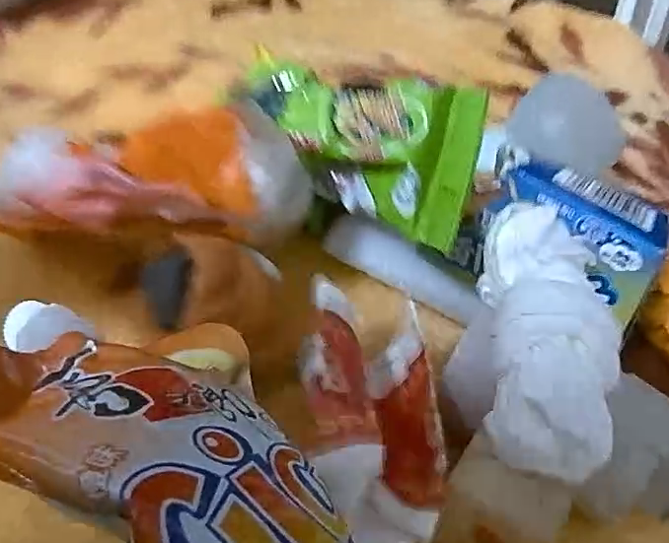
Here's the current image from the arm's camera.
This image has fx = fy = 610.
Let me know the depth of the point at (x=142, y=426).
Answer:
103 mm.
Let me know the depth of the point at (x=373, y=19).
Answer:
493 mm.
Let me know the depth of the point at (x=391, y=132).
Answer:
203 mm.
Let me know the depth of the point at (x=435, y=219).
Answer:
193 mm.
